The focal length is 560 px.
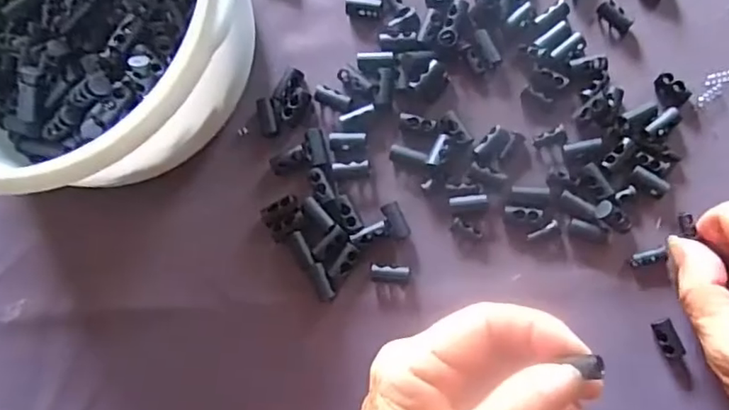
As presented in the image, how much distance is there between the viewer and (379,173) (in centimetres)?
28.1

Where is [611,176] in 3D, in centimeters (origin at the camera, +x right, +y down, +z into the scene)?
(11.7, -1.3, 25.5)

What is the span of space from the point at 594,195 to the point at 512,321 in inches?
3.23

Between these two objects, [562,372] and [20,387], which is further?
[20,387]

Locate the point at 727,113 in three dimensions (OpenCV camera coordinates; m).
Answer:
(0.176, -0.044, 0.255)

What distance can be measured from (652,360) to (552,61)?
14.9cm

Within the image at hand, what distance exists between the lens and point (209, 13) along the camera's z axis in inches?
8.77

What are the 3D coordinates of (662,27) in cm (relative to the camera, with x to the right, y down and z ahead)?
(14.8, -8.8, 26.5)

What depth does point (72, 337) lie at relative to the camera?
0.967ft

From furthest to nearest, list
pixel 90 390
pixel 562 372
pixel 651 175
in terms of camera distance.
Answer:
1. pixel 90 390
2. pixel 651 175
3. pixel 562 372

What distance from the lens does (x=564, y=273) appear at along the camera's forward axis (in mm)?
262

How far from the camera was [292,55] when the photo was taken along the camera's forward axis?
0.966ft

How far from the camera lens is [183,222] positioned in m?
0.29

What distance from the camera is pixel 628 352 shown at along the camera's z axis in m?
0.25

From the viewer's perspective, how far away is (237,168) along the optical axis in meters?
0.29

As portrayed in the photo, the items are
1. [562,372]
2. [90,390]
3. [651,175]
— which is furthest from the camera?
[90,390]

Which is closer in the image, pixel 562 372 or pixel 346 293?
pixel 562 372

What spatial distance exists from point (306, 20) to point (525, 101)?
0.392 ft

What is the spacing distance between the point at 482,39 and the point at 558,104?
0.05 meters

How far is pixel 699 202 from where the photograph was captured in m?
0.25

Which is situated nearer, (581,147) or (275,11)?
(581,147)

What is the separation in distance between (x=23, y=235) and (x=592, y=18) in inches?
11.91

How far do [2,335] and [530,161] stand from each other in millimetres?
271
